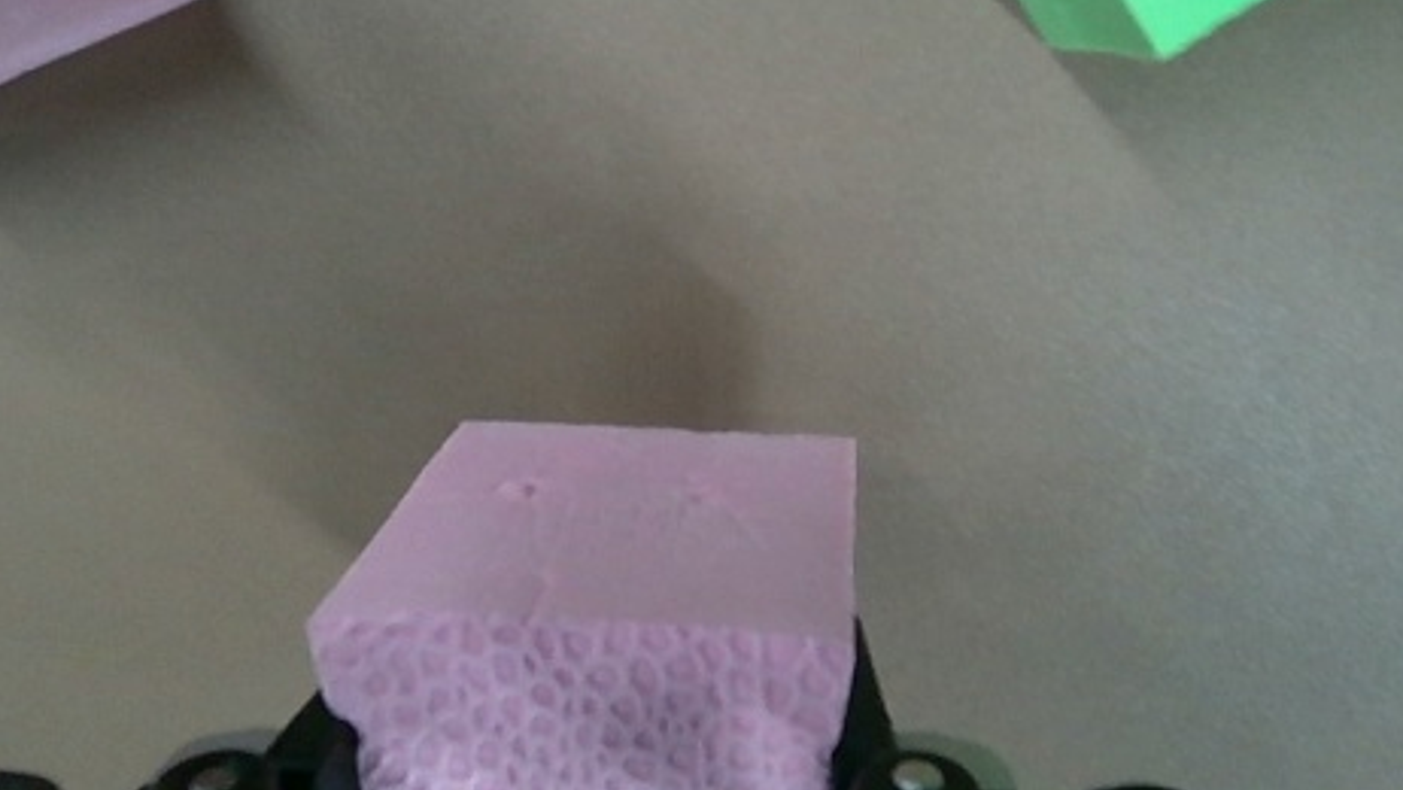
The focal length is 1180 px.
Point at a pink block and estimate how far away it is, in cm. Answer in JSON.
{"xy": [587, 645], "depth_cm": 12.2}
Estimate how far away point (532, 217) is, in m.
0.208
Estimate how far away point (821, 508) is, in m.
0.148
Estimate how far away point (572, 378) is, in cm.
21.4
